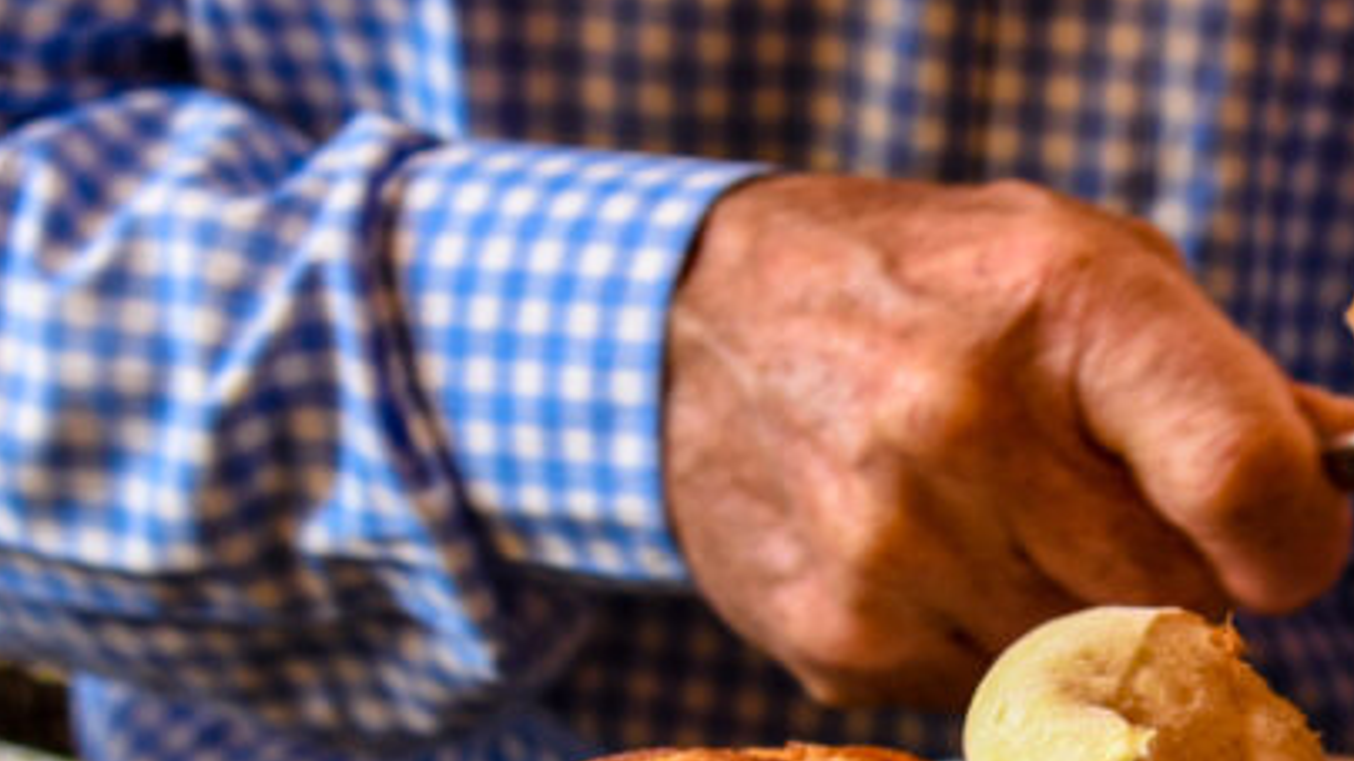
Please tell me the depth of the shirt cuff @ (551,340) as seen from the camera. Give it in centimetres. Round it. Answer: 70
